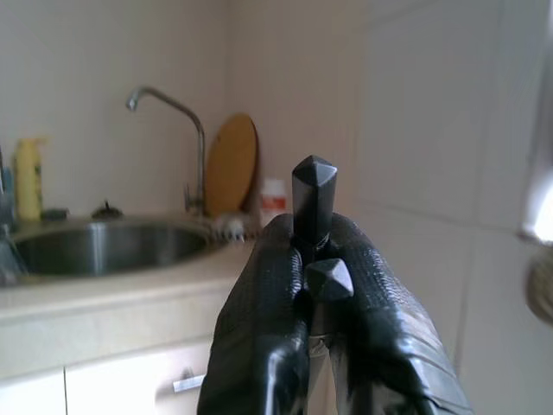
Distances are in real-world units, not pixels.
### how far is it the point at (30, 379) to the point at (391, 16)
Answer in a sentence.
The real-world distance between the point at (30, 379) and the point at (391, 16) is approximately 65.4 centimetres.

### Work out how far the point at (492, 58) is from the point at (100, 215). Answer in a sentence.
As the crow flies, the point at (492, 58) to the point at (100, 215) is 88.8 centimetres.

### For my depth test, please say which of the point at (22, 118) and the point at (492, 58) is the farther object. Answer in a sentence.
From the camera's viewpoint, the farther of the point at (22, 118) and the point at (492, 58) is the point at (22, 118).

